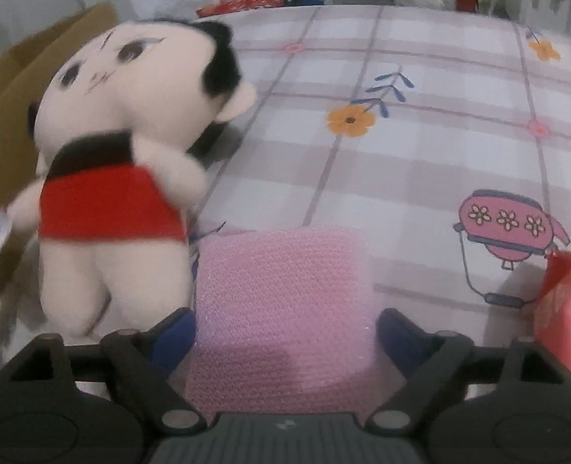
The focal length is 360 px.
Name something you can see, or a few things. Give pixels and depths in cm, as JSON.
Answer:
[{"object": "doll", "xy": [126, 95], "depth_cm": 16.5}]

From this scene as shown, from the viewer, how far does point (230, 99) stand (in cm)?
20.4

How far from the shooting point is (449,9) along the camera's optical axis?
3.606ft

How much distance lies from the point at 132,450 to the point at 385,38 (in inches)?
14.10

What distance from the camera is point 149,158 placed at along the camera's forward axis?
16.3cm

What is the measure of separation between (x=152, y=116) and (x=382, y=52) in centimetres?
22.3

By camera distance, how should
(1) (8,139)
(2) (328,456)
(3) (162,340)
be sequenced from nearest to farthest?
1. (2) (328,456)
2. (3) (162,340)
3. (1) (8,139)

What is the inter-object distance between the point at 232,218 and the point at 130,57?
0.118 metres

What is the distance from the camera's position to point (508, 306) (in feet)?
0.515

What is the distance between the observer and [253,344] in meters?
0.121

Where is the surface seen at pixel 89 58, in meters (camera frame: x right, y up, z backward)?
(-0.121, 0.107, -0.179)

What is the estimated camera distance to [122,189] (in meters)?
0.158

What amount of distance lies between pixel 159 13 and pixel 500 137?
1.478 meters

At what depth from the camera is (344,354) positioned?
117 millimetres

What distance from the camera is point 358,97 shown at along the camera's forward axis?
0.267 meters

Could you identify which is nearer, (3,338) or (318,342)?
(318,342)

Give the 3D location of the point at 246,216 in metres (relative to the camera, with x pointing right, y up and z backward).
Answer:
(-0.024, 0.010, -0.224)

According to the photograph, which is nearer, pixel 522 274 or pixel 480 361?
pixel 480 361
